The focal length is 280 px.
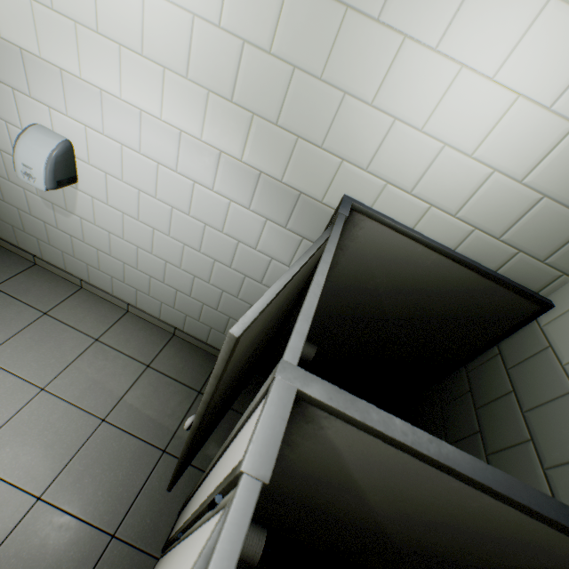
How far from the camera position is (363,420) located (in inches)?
23.6

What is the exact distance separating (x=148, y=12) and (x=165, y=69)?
0.21 meters

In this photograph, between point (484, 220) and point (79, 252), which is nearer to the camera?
point (484, 220)

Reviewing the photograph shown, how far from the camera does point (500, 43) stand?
1039 millimetres

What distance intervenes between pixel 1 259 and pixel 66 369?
4.52 ft

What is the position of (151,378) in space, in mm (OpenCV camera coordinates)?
(-1128, 796, 2414)

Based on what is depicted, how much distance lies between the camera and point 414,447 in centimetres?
60

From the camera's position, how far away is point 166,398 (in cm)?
235

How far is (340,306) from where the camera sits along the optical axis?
72.6 inches

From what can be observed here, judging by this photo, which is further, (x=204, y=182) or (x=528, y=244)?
(x=204, y=182)

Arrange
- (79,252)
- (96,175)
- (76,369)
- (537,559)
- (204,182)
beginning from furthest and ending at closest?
(79,252) > (76,369) > (96,175) > (204,182) > (537,559)

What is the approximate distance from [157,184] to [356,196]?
1.26m

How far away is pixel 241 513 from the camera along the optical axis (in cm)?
42

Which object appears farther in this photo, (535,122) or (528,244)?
(528,244)

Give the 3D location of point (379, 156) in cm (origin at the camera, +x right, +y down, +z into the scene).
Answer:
(46, -61, 137)

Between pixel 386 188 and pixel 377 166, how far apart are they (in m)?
0.12

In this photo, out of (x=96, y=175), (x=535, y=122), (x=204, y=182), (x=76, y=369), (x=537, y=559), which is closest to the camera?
(x=537, y=559)

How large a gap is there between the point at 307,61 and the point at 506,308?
157cm

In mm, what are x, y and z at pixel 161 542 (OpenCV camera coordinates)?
(-765, 1605, 1768)

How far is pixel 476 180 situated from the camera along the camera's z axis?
4.30 feet

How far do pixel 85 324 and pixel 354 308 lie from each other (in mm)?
2334

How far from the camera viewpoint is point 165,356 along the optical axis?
2.59 metres

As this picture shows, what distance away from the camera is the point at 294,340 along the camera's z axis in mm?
688
